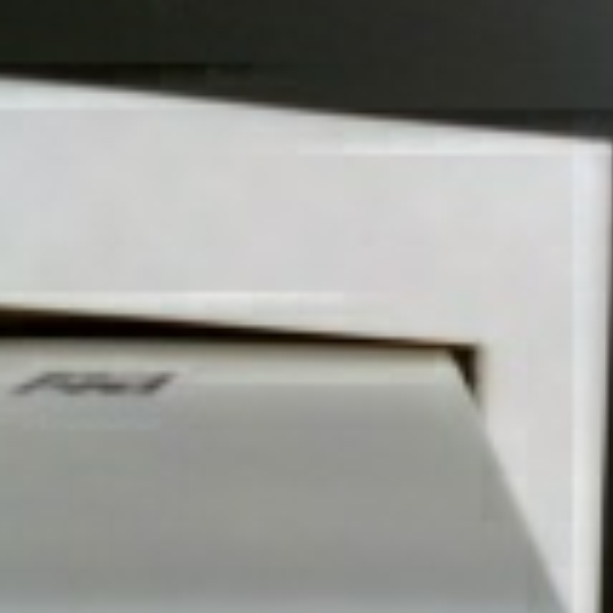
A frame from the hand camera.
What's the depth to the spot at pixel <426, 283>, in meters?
I'd say 0.149 meters.

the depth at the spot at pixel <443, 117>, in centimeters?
It's roughly 17.8 centimeters from the lens.

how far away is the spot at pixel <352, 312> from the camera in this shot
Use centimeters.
Estimated at 15.0 centimeters.

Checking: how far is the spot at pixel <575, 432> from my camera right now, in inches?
I'd say 5.8 inches.

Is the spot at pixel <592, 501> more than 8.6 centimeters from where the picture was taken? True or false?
true

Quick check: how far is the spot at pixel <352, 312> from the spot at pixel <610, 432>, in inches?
Around 2.4 inches, point to point.

